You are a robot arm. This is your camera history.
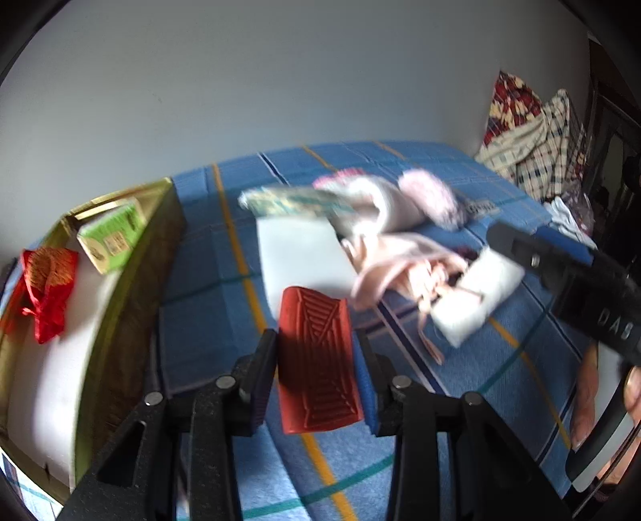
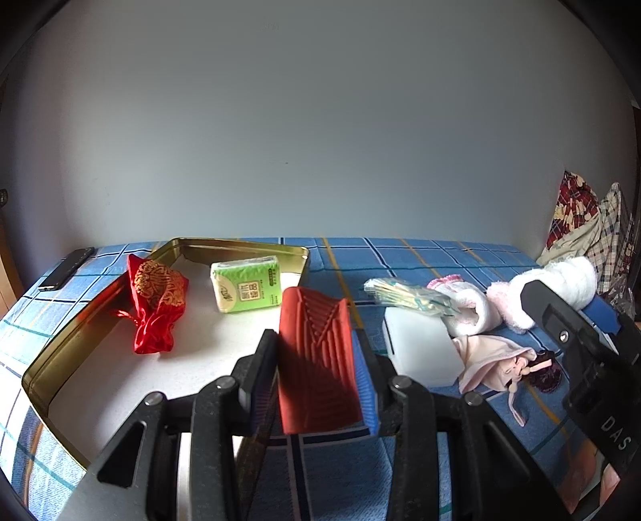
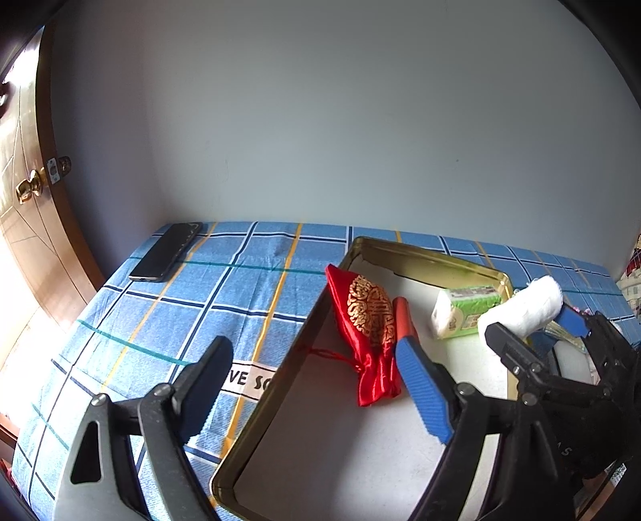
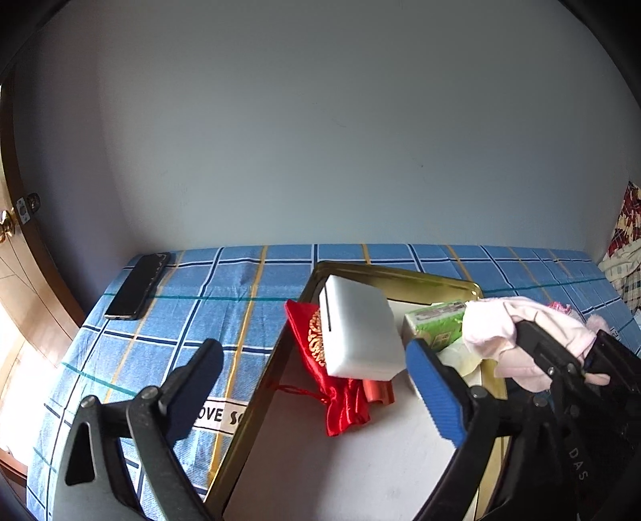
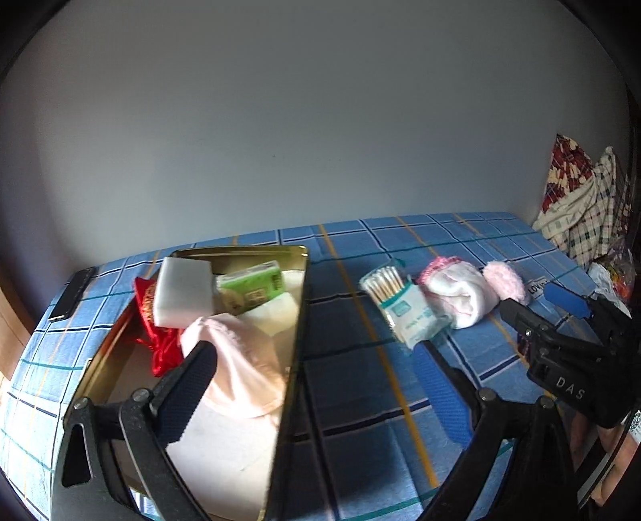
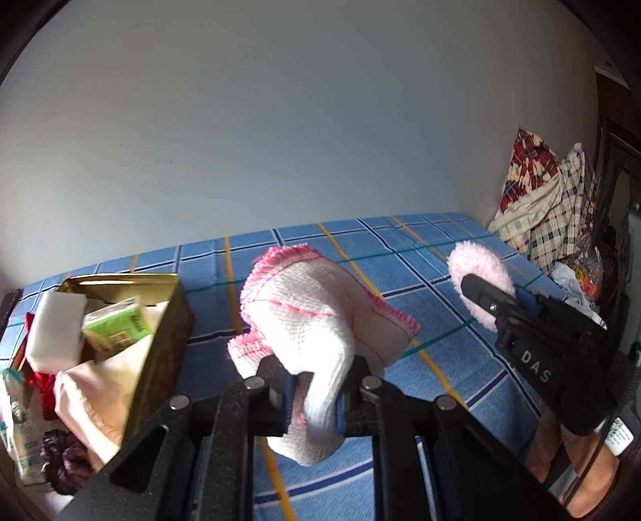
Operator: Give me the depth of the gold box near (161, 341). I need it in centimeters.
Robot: 15.7 centimeters.
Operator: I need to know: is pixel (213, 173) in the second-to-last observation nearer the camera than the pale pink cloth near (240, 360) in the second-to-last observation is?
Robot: No.
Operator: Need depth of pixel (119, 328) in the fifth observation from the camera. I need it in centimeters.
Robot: 19.6 centimeters.
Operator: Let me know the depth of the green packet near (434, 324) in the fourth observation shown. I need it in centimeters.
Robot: 19.3 centimeters.
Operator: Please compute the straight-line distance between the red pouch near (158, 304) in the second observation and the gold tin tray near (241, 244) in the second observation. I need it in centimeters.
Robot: 12.9 centimeters.
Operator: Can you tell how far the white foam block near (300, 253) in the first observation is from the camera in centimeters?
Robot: 16.5 centimeters.
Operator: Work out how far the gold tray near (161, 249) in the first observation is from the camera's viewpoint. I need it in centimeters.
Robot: 17.2 centimeters.
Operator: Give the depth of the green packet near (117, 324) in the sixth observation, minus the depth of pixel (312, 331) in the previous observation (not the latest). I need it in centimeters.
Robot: -9.6 centimeters.
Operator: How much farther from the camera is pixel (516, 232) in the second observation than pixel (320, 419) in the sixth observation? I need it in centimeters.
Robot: 43.4 centimeters.
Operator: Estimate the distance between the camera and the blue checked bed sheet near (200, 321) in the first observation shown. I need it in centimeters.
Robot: 15.5 centimeters.
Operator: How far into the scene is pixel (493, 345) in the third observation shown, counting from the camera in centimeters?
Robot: 12.0 centimeters.
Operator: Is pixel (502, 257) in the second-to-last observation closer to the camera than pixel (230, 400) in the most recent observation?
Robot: No.
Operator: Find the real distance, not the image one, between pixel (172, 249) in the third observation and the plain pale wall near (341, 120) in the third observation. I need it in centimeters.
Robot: 32.1 centimeters.
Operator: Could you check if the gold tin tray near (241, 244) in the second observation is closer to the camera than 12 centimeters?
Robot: No.
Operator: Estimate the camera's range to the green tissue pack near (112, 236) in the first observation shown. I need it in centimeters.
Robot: 16.3 centimeters.
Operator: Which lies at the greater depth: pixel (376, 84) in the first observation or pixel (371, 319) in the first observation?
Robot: Pixel (376, 84) in the first observation.
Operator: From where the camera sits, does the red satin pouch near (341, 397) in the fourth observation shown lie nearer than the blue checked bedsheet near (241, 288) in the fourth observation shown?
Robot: Yes.
